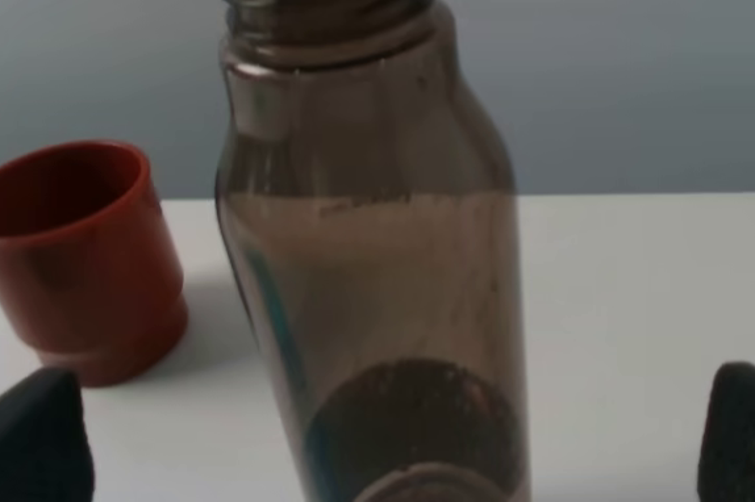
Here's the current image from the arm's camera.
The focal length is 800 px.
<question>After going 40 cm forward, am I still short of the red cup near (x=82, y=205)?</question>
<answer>no</answer>
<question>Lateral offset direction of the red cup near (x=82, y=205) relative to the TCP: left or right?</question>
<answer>left</answer>
